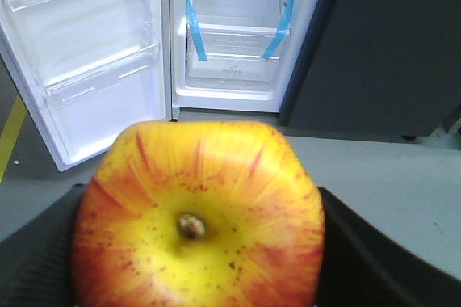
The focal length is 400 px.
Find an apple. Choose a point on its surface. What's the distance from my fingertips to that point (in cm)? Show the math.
Where the fingertips would meet: at (201, 213), depth ≈ 12.0 cm
Apple: at (199, 209), depth ≈ 8.6 cm
Forward = object depth − fingertip depth = 8.6 − 12.0 = -3.4 cm
Right of the fingertips ≈ 0.0 cm
Down from the fingertips ≈ -0.9 cm
Total distance = √(forward² + right² + down²) = √((-3.4)² + 0.0² + (-0.9)²) = 3.5 cm
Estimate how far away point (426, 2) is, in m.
0.881
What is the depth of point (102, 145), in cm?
115.9
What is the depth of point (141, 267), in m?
0.082
